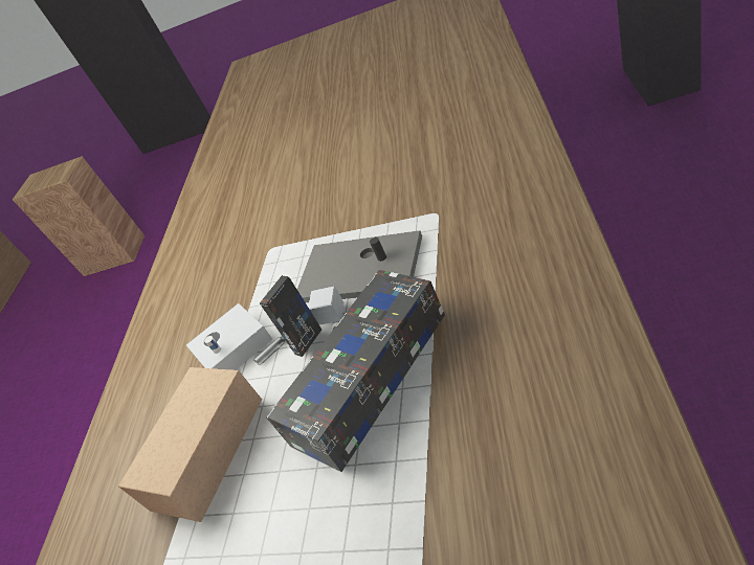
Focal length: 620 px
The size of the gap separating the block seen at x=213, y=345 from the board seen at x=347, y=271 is 0.060 m.
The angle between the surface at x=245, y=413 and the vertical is 0°.
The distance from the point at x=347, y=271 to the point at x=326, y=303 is 0.086 m.
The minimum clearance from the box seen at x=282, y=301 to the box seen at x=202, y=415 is 0.072 m.
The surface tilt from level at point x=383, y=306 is 0°.
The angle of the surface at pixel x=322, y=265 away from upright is 90°.
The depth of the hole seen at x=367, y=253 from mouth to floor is 0.008 m.
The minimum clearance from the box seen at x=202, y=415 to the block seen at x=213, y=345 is 0.018 m.
